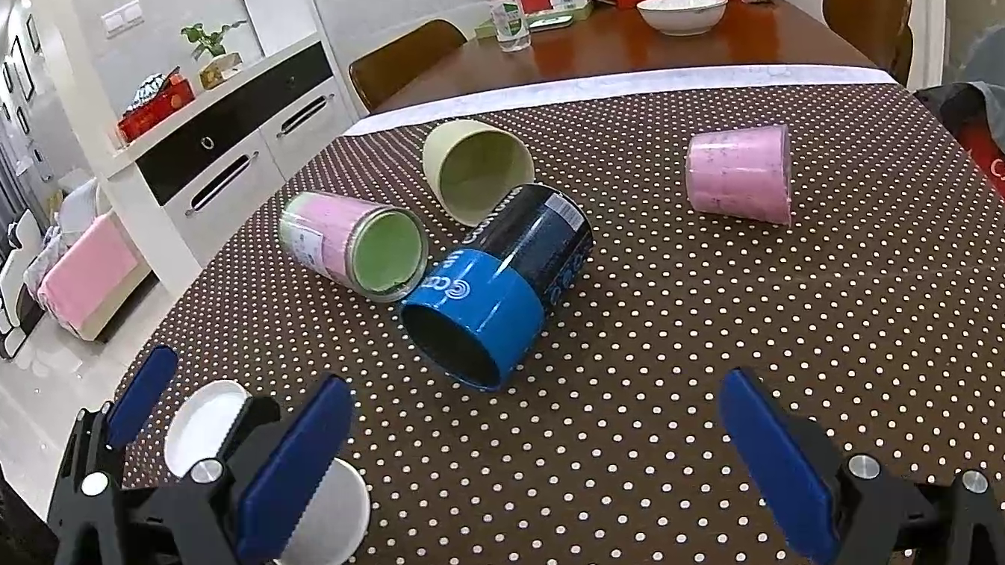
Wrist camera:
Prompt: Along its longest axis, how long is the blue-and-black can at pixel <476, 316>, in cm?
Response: 12.2

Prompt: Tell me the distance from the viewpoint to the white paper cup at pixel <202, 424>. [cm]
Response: 14.8

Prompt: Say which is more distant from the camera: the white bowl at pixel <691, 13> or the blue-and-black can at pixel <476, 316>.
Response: white bowl

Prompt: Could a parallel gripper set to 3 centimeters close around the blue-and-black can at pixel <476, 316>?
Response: No.

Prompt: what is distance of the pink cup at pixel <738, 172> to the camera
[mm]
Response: 272

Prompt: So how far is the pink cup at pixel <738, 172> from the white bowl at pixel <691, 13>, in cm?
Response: 54.8

